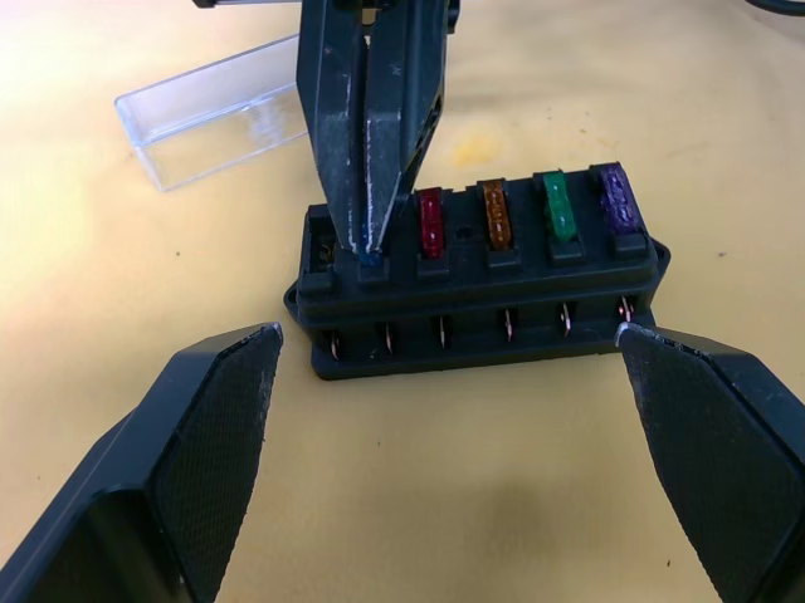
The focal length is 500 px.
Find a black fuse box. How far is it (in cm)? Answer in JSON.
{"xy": [482, 304], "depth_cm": 12.9}
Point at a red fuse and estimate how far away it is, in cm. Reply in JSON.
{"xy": [432, 222], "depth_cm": 12.9}
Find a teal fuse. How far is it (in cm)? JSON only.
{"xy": [557, 207], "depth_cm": 13.1}
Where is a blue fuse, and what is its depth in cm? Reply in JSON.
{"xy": [619, 204], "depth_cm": 13.1}
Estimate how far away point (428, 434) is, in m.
0.13
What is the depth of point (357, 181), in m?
0.12
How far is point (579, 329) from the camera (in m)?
0.14
